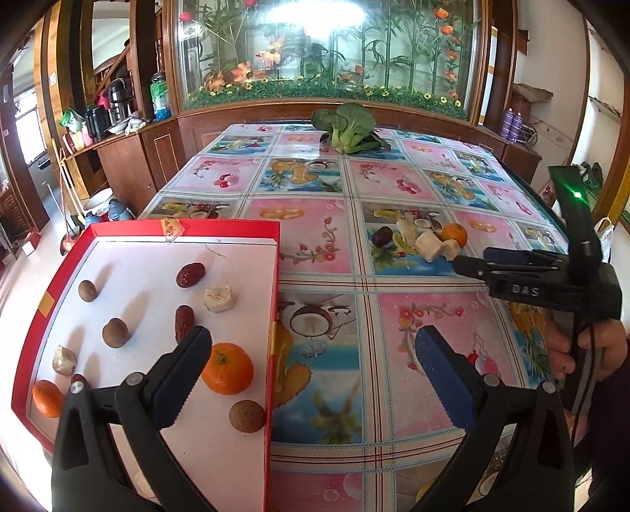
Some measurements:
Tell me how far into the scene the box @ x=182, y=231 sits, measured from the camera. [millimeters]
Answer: 229
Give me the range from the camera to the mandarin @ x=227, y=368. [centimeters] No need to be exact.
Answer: 13
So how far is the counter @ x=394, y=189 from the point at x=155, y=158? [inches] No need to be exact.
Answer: 54
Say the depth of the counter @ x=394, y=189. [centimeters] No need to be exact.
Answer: 34
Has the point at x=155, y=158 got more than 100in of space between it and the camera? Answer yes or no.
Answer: no
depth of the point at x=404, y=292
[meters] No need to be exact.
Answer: 0.21
